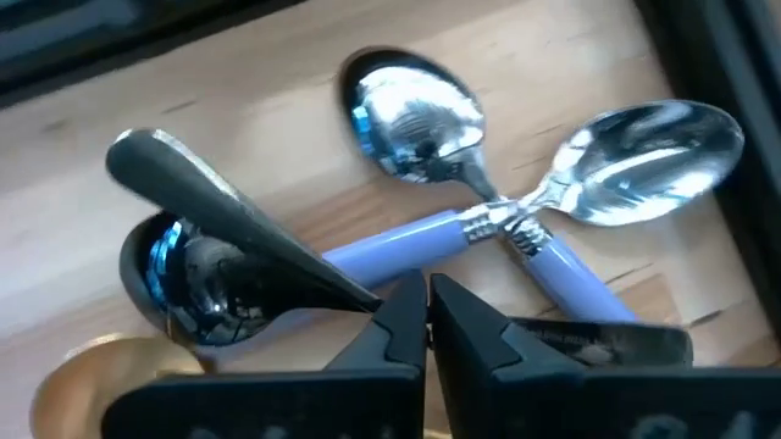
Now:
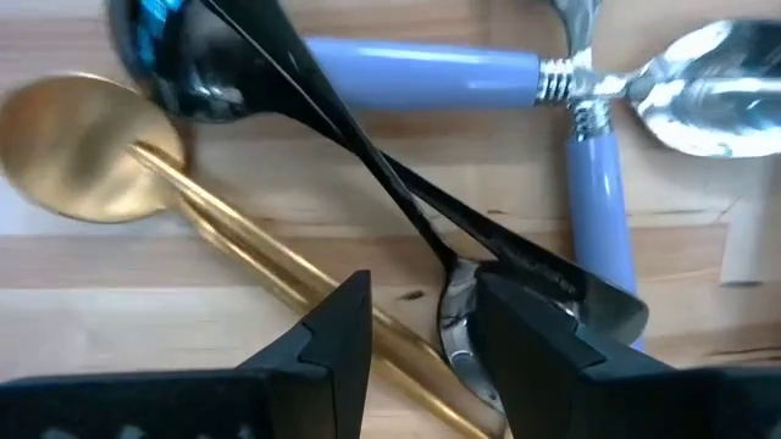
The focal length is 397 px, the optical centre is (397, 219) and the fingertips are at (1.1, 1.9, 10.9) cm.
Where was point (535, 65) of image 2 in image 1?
[454, 217]
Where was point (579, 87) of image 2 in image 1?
[502, 217]
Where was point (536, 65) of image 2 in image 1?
[455, 216]
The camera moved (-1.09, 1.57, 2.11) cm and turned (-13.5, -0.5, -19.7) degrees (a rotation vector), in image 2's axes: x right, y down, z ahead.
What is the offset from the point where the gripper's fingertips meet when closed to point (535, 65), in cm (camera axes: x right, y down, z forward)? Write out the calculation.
In image 1: (454, 217)
Lens distortion: small
With the camera's turn undone = (454, 217) rotated by (13.5, 0.5, 19.7) degrees = (472, 144)
Parallax in y = 144 - 65 = 79 px
Pixels from centre = 144 - 219 = -75 px
Depth = (focal length * move down - pixels from centre * move ahead) / parallax = (397 * 1.57 - (-75) * 2.11) / 79 = (623.29 - (-158.25)) / 79 = 781.54 / 79 = 9.9 cm
Right of the camera = (x - centre x) * depth / focal length = (535 - 397) * 9.9 / 397 = 3.4 cm
Down from the camera = (y - centre y) * depth / focal length = (65 - 219) * 9.9 / 397 = -3.8 cm
Offset = (right, down, depth) - fingertips = (3.4, -3.8, 9.9) - (1.1, 1.9, 10.9) = (2.3, -5.7, -1.0) cm
Between the fingers? no
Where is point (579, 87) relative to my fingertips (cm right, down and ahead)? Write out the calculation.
In image 1: (502, 217)
Lens distortion: small
With the camera's turn undone = (502, 217) rotated by (13.5, 0.5, 19.7) degrees = (518, 161)
Parallax in y = 161 - 87 = 74 px
Pixels from centre = 161 - 219 = -58 px
Depth = (focal length * move down - pixels from centre * move ahead) / parallax = (397 * 1.57 - (-58) * 2.11) / 74 = (623.29 - (-122.38)) / 74 = 745.67 / 74 = 10.1 cm
Right of the camera = (x - centre x) * depth / focal length = (579 - 397) * 10.1 / 397 = 4.6 cm
Down from the camera = (y - centre y) * depth / focal length = (87 - 219) * 10.1 / 397 = -3.4 cm
Offset = (right, down, depth) - fingertips = (4.6, -3.4, 10.1) - (1.1, 1.9, 10.9) = (3.5, -5.3, -0.8) cm
Between the fingers? no
